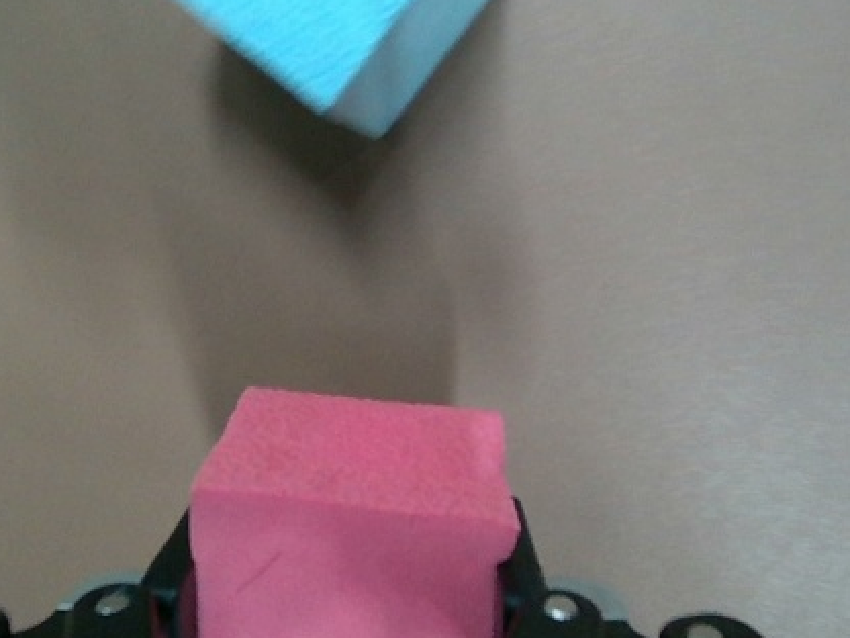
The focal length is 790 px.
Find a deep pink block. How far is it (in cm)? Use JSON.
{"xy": [352, 520], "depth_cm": 13.0}
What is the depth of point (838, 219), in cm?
20.4
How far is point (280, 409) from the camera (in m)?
0.161
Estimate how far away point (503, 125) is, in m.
0.215
